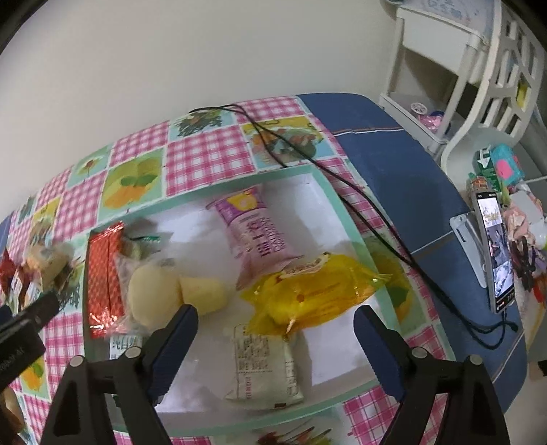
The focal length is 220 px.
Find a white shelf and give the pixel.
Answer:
(451, 69)

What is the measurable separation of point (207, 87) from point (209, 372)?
448mm

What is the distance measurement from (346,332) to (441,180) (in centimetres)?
29.9

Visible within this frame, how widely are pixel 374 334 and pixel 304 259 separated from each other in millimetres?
135

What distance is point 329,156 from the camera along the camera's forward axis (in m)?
0.30

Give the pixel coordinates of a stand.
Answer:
[467,245]

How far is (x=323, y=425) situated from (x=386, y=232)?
21.0 centimetres

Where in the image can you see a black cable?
[367, 197]

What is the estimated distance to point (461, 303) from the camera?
7.08 inches

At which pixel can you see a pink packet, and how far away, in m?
(259,236), 0.185 m

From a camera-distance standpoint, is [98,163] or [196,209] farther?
[98,163]

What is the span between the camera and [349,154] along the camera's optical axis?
30.5 centimetres

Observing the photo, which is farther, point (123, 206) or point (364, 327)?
point (123, 206)

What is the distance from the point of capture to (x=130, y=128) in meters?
0.35

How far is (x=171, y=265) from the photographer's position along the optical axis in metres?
0.17

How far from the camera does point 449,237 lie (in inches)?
9.03

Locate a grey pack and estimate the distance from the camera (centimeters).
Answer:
(263, 366), 14.3 centimeters

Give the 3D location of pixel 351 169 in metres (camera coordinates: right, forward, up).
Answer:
(0.107, 0.289, 0.075)

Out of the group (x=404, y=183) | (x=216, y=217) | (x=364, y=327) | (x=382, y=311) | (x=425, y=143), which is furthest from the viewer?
(x=425, y=143)

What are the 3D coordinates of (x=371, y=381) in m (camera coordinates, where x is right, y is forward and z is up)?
(0.079, 0.131, -0.124)

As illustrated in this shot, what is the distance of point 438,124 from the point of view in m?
0.43

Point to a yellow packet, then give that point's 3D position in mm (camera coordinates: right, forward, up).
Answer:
[313, 294], at (28, 148, -50)

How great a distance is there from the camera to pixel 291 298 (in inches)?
5.84
